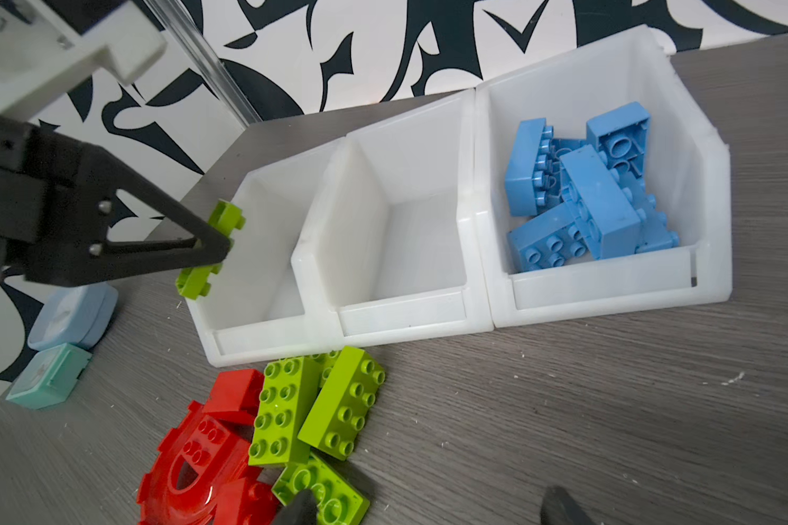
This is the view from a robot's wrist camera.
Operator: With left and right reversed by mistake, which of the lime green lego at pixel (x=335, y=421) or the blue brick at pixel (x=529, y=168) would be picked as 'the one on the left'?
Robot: the blue brick
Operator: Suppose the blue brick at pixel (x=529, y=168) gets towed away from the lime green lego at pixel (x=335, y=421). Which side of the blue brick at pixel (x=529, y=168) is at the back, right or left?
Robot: left
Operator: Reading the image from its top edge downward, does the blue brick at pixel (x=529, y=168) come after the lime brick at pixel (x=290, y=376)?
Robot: no
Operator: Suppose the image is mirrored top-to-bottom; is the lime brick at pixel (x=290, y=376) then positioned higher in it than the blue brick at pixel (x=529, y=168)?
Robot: yes
